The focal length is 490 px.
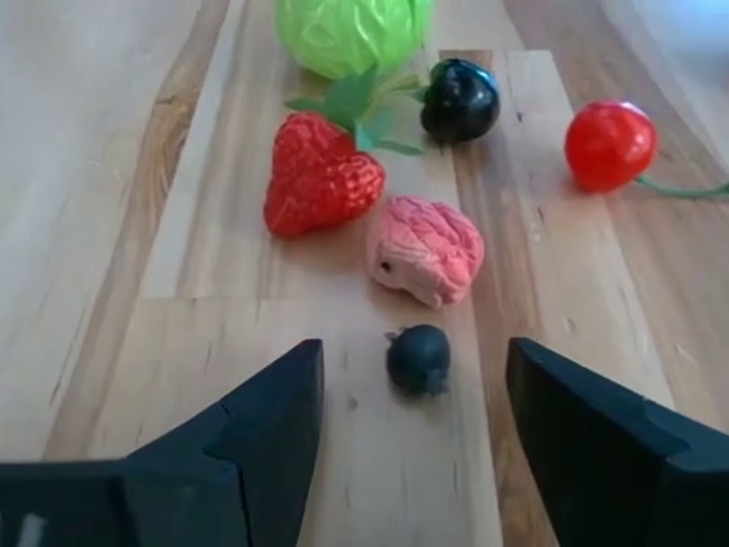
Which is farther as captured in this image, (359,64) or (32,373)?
(359,64)

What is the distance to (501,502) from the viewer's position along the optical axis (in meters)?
0.100

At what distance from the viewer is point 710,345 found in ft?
0.389

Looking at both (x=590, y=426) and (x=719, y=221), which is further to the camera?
(x=719, y=221)

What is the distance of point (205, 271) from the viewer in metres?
0.133

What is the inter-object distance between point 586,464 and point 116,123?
17.0 cm

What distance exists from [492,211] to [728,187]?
7.5cm

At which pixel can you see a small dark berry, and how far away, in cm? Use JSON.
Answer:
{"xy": [418, 360], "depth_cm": 10.6}

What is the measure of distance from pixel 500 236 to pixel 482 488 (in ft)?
0.222

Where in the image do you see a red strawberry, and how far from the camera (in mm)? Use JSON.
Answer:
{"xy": [321, 172], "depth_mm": 122}

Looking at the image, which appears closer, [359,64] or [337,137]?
[337,137]

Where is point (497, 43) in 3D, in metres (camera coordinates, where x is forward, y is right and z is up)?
(0.192, 0.052, 0.091)

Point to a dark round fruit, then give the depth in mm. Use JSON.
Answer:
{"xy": [459, 99], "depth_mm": 147}

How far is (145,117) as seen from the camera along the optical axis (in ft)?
0.555

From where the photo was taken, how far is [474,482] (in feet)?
0.336

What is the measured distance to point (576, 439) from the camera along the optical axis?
7.6 cm

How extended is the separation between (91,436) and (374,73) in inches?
4.19

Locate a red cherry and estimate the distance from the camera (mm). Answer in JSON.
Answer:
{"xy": [611, 145], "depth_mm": 134}

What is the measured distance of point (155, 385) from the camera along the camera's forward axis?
115 mm

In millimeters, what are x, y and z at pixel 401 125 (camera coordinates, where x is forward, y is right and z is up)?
(164, 12, 49)

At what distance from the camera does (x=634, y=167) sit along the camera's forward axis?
135mm
